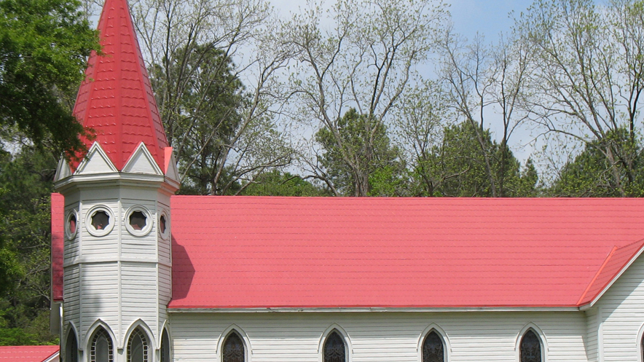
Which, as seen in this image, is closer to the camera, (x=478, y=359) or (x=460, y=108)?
(x=478, y=359)

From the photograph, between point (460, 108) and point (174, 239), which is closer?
point (174, 239)

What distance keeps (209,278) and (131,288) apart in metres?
2.62

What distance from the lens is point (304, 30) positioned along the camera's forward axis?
51.5 m

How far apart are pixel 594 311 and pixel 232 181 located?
26.6 metres

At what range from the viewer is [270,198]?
30645 millimetres

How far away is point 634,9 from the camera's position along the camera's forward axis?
149 feet

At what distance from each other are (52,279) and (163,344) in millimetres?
4718

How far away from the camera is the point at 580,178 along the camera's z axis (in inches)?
1816

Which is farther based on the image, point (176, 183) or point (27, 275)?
point (27, 275)

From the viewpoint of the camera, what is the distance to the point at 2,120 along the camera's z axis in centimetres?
2498

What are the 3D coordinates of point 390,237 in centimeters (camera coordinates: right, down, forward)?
(201, 166, 2968)

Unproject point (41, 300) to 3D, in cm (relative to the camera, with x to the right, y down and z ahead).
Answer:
(-1660, 706, 5955)

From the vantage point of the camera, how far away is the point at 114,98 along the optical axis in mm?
26881

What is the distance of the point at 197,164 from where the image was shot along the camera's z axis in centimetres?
5514

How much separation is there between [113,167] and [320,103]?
26908 millimetres

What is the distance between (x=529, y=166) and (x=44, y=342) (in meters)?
30.2

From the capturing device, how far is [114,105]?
26769mm

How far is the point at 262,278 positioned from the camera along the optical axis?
2762cm

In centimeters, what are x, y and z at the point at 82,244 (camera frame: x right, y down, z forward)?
(-611, 162, 2572)

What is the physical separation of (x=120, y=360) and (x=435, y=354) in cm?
850
